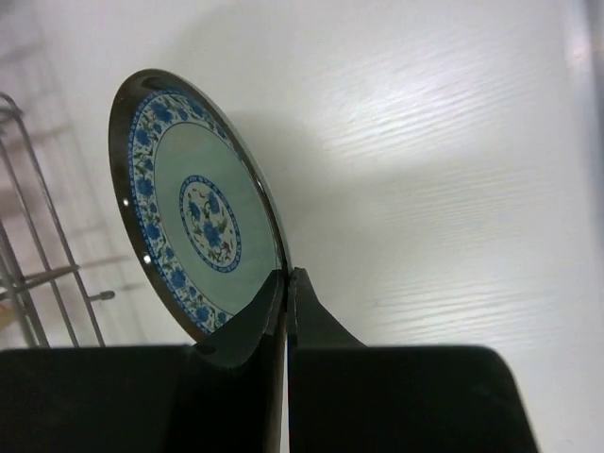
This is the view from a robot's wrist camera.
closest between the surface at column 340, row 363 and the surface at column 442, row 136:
The surface at column 340, row 363.
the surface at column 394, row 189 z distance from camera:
0.243 m.
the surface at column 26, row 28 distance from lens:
0.278 m.
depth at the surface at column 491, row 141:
0.225 m.
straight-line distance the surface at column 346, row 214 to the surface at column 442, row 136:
0.078 m.
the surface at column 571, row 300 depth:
0.233 m.
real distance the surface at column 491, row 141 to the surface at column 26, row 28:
0.340 m.
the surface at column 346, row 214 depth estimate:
0.253 m.
